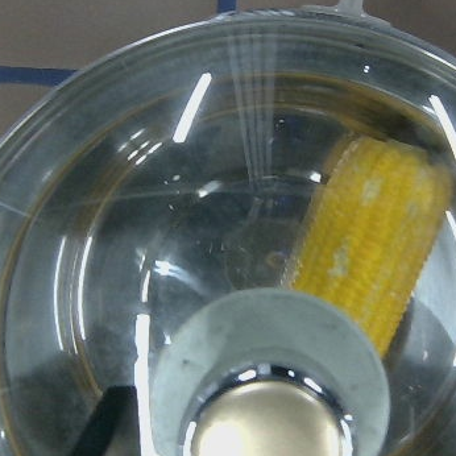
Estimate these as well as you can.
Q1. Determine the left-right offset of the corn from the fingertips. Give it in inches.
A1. 1.1 in to the right

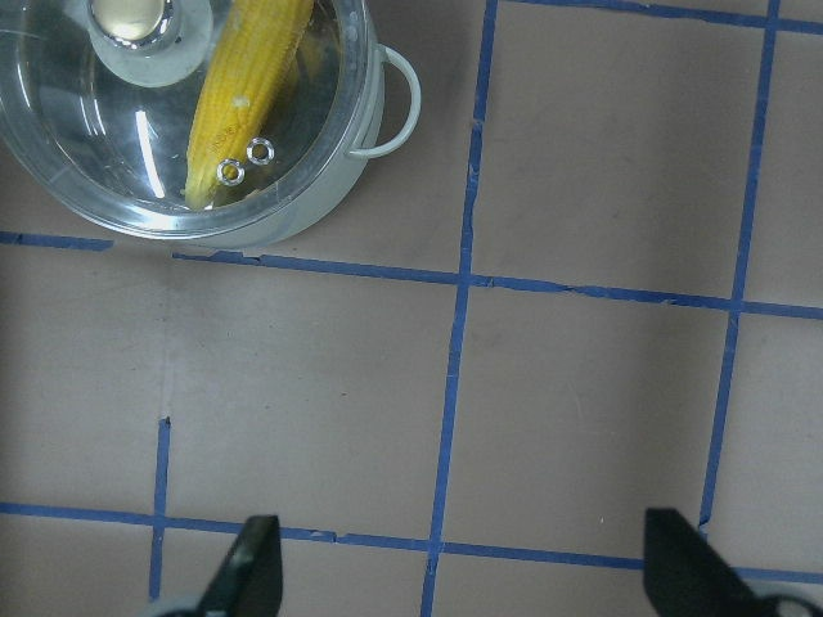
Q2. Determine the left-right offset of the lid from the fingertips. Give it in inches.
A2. 9.1 in to the left

